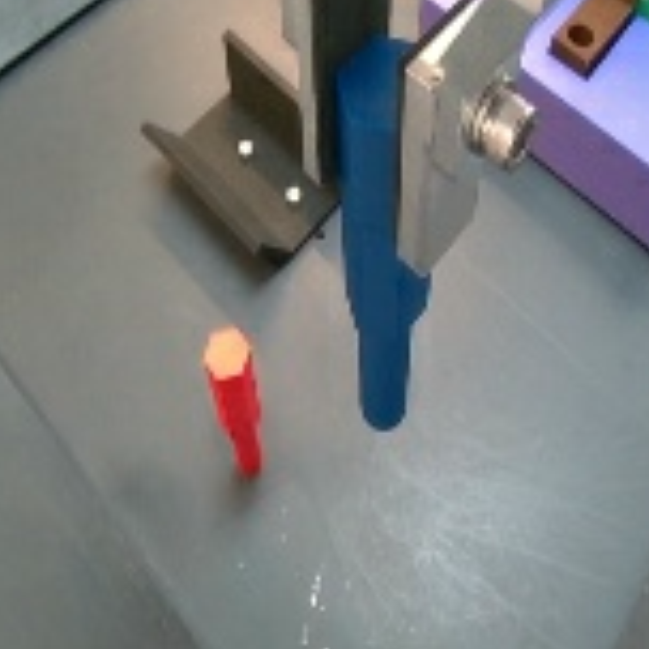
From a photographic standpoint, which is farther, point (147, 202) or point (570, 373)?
point (147, 202)

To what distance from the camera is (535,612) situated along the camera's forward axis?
37.1 centimetres

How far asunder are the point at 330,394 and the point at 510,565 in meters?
0.134

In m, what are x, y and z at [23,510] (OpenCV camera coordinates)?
(-0.163, 0.076, 0.366)

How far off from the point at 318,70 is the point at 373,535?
0.946ft

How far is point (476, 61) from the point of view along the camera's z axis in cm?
10.9

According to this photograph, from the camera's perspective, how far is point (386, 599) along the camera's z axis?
0.376 m

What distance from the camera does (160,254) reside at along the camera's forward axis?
476 mm

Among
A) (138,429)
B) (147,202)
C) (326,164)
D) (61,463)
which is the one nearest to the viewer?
(326,164)

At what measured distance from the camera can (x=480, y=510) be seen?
0.396 metres

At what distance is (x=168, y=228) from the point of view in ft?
1.590

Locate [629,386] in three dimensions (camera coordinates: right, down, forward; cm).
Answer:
(19.9, 3.0, 42.6)

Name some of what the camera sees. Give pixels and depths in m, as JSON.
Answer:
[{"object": "red peg", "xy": [236, 403], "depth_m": 0.338}, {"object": "fixture", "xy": [262, 138], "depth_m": 0.510}]

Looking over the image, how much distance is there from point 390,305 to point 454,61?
64 mm

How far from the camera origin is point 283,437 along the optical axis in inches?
16.44

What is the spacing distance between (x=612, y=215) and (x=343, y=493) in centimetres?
25.0

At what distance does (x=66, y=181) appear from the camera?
50.4 centimetres

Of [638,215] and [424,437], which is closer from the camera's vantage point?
[424,437]
